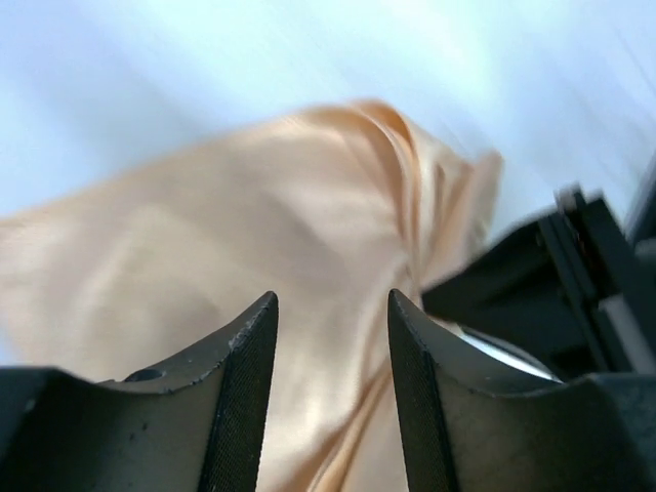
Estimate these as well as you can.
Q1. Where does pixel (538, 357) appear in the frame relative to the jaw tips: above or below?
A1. below

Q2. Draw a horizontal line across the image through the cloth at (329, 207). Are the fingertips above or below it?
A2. below

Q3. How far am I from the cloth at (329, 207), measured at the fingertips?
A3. ~8.6 cm

